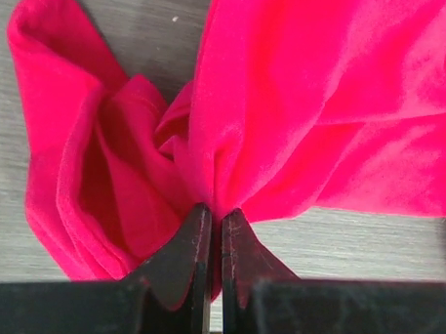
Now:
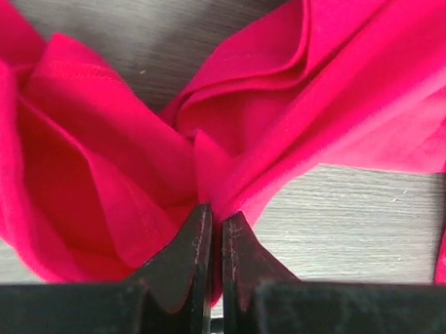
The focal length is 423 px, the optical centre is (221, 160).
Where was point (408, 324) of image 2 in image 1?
on the gripper
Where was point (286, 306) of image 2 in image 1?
on the gripper
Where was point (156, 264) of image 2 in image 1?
on the gripper
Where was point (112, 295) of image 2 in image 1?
on the gripper
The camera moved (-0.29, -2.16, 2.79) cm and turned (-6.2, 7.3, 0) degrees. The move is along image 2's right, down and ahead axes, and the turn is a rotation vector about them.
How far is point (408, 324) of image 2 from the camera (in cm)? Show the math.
Match in image 1: it moves with the camera, so can't triangulate
Estimated depth ≈ 3.1 cm
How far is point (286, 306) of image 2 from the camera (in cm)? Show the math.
Match in image 1: it moves with the camera, so can't triangulate
Estimated depth ≈ 3.2 cm
